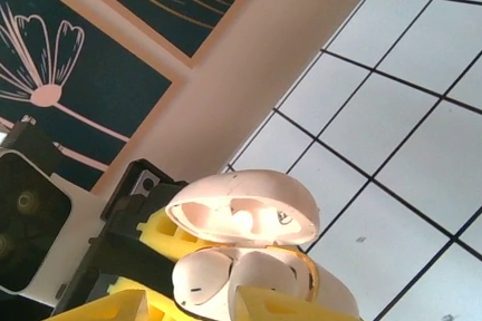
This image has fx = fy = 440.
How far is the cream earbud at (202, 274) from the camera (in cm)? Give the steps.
Real size ≈ 1.5 cm
Endpoints: (199, 251), (206, 301)
Size in the image = √((206 − 199)² + (301 − 251)²) = 50 px
Depth = focal length × real size ÷ size in the image = 440 × 1.5 ÷ 50 = 13.2 cm
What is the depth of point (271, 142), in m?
0.577
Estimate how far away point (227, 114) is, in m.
0.677
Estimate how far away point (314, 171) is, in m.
0.492
